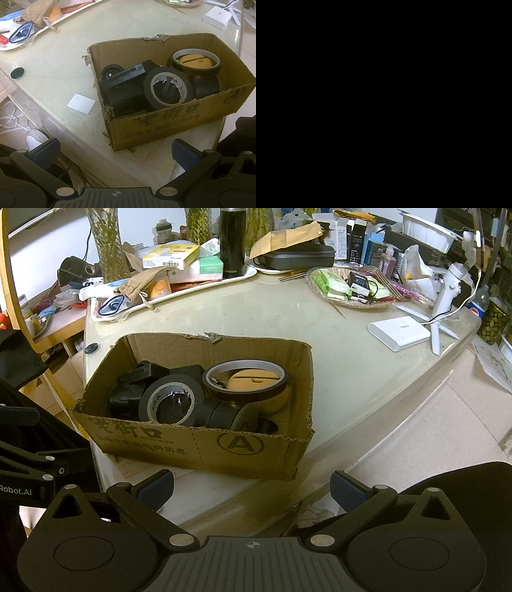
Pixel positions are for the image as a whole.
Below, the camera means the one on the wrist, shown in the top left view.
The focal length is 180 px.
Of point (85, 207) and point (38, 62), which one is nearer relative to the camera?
point (85, 207)

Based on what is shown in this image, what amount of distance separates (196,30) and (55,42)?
14.86 inches

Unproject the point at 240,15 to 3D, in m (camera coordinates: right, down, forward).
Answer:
(0.509, -0.386, 0.585)

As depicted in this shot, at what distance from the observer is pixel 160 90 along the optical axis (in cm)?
24.0

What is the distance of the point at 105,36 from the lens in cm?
38.8

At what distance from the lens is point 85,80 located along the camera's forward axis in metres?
0.301

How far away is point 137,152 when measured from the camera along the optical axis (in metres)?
0.230

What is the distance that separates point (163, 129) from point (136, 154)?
0.166 feet

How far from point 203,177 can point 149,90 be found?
0.167 m

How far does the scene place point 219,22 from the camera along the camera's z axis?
0.453m

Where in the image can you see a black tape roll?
(168, 89)

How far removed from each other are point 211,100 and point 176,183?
158 mm

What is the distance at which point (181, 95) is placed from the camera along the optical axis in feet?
0.779

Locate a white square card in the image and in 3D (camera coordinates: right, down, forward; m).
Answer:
[81, 103], at (-0.073, 0.000, 0.271)

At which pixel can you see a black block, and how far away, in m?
(125,89), 0.232 m

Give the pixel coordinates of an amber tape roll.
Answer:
[196, 62]

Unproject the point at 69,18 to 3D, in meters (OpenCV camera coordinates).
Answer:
(-0.166, -0.248, 0.441)

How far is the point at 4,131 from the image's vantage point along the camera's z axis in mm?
681

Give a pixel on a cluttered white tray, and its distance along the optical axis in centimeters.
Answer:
[47,23], 35.4 centimeters

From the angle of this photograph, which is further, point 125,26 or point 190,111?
point 125,26

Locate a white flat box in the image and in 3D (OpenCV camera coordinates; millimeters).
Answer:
[217, 17], at (298, -279, 469)

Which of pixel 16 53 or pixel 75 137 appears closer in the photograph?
pixel 75 137

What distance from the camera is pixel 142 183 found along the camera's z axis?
0.207 m
